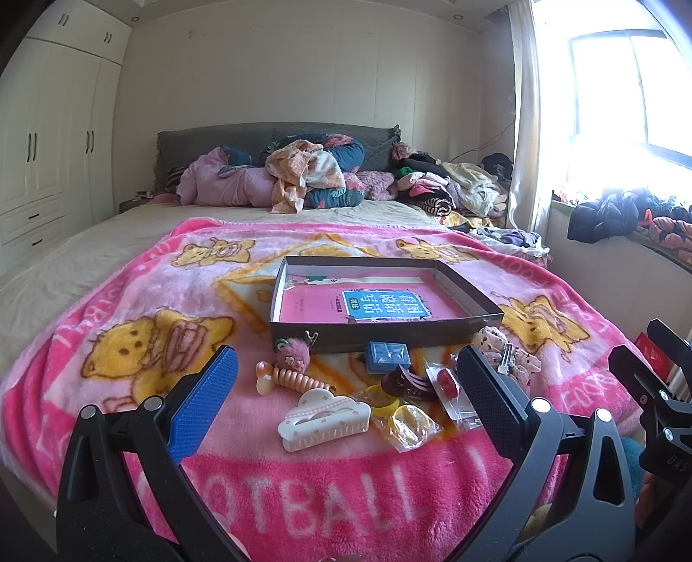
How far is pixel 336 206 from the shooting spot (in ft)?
4.499

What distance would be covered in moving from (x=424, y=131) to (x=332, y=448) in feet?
8.907

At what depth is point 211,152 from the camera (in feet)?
5.754

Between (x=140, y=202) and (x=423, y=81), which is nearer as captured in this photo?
(x=140, y=202)

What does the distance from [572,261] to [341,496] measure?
1924 mm

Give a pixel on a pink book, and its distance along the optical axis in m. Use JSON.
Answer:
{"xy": [381, 303], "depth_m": 0.401}

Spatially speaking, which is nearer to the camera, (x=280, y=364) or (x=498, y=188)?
(x=280, y=364)

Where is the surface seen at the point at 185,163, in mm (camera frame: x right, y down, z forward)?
(-1339, -941, 1802)

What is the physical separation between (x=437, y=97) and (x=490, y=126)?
60.0 cm

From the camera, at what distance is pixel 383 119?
2.180 m

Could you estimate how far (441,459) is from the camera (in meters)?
0.172

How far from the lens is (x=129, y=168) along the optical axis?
6.160 ft

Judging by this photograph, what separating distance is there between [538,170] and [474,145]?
3.680 feet

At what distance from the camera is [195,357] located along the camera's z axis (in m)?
0.245

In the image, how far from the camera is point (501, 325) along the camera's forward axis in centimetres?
35.1

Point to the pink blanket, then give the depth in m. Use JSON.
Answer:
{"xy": [130, 303], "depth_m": 0.327}

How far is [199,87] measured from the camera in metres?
1.744

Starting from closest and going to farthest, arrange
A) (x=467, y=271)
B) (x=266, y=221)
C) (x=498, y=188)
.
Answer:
(x=467, y=271) → (x=266, y=221) → (x=498, y=188)

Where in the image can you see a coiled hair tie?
(296, 381)

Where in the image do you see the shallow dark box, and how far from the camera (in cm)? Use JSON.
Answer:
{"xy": [385, 335], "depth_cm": 29.1}

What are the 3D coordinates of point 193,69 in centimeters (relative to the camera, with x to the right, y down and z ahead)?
(-144.5, -195.2, 164.1)
